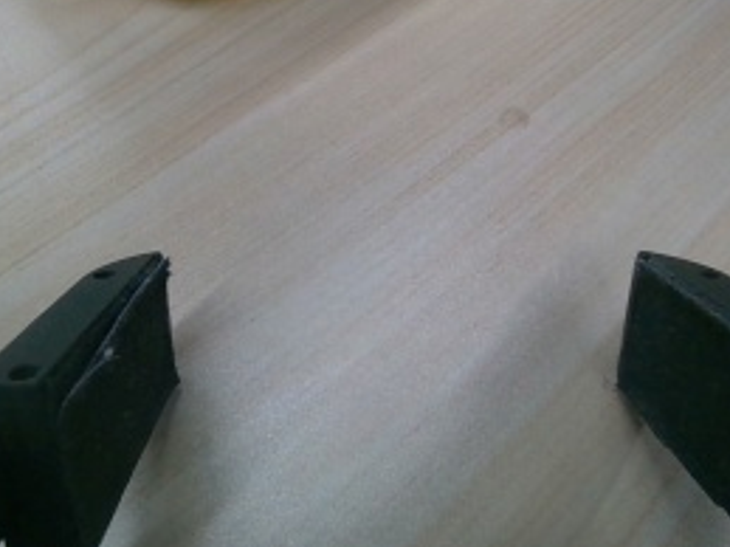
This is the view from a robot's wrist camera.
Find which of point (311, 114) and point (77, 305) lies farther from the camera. point (311, 114)
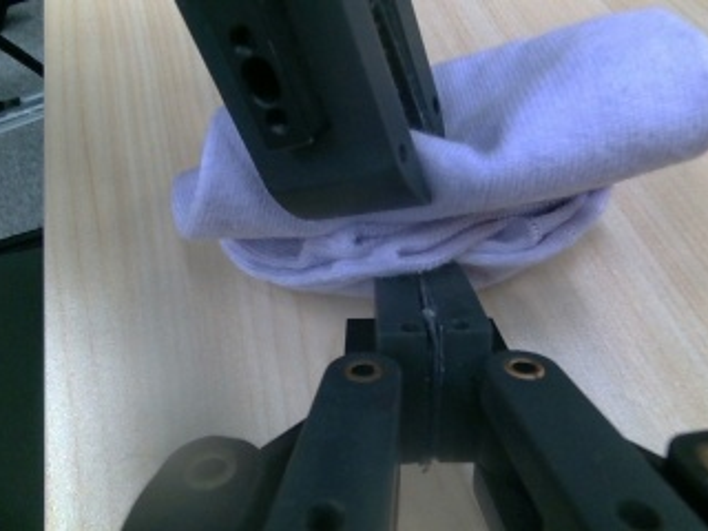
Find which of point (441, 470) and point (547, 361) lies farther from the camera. point (441, 470)
